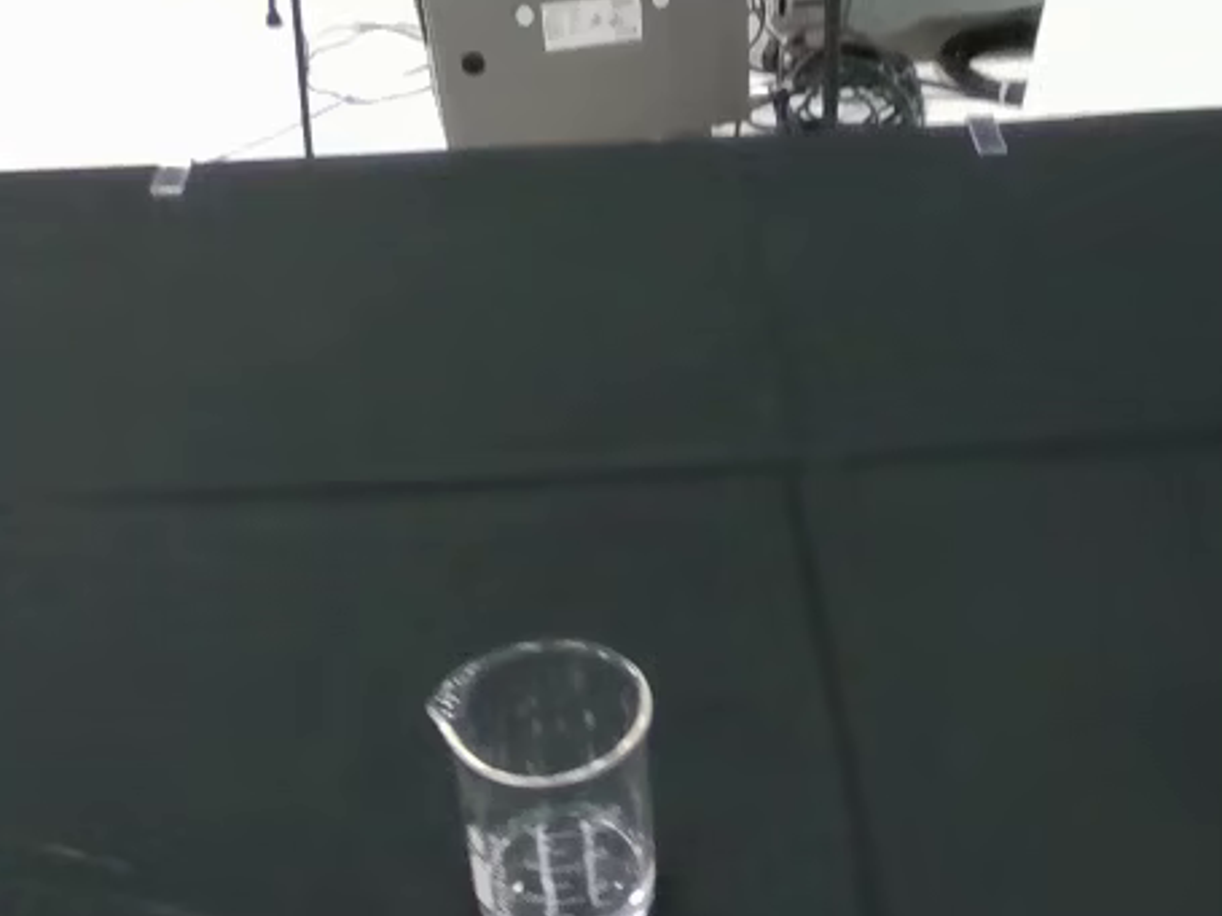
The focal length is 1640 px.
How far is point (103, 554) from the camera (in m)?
0.74
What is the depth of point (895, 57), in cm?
249.1
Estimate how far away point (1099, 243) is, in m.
0.93
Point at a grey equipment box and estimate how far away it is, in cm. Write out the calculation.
Position in the image: (573, 47)
Endpoints: (433, 56), (745, 56)
Size in pixels = 745 - 433 = 312 px
Real size ≈ 41.8 cm
Distance = focal length × real size / size in pixels = 1640 × 41.8 / 312 = 219.7 cm
